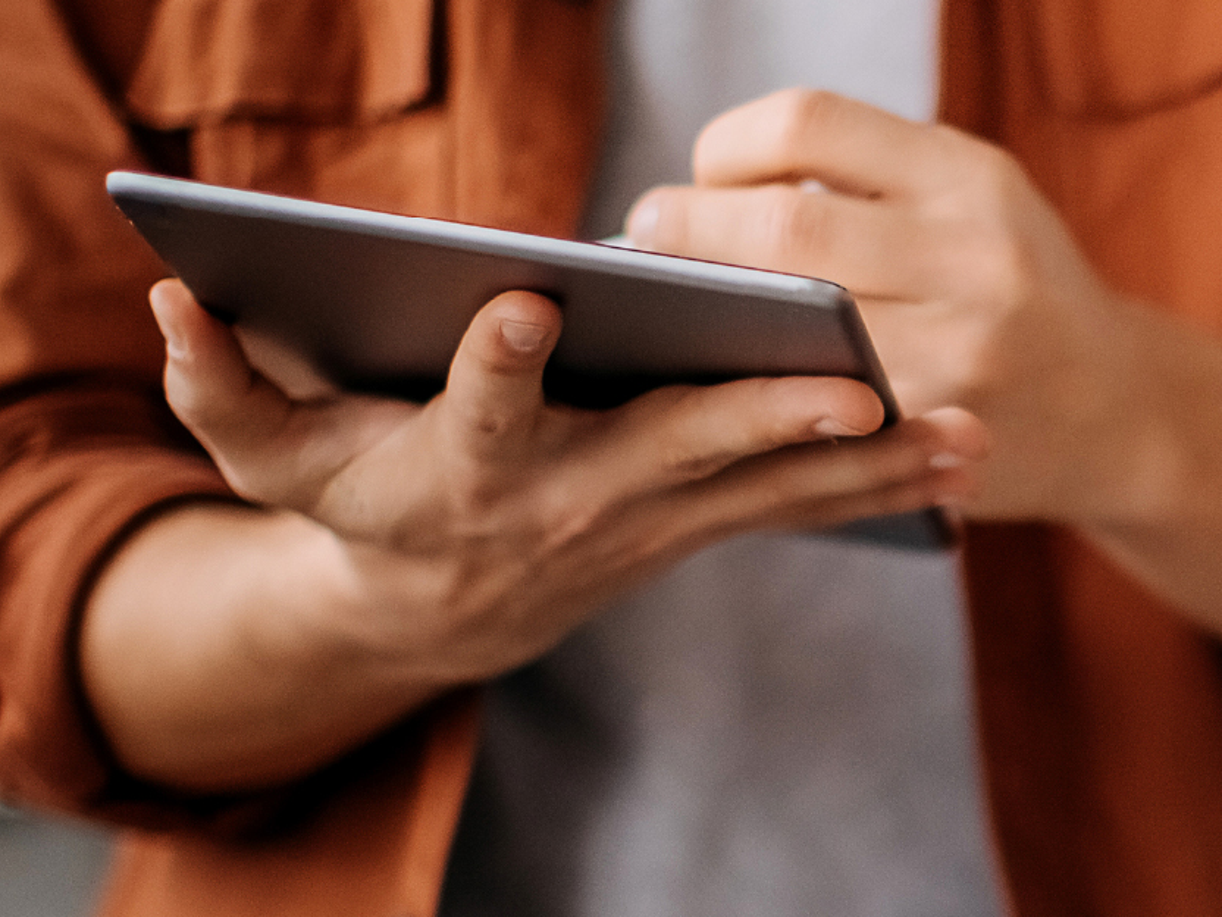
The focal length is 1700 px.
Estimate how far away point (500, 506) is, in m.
0.449
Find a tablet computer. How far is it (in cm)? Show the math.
Position in the image: (454, 271)
Edges: (116, 200), (884, 382)
Span in the image = √((884 − 116)² + (382 − 200)²) = 789 px
Actual span ≈ 18.0 cm
Depth = focal length × actual span / span in the image = 1700 × 18.0 / 789 = 38.8 cm
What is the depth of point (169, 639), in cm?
56.1
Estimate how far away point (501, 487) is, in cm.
44.3
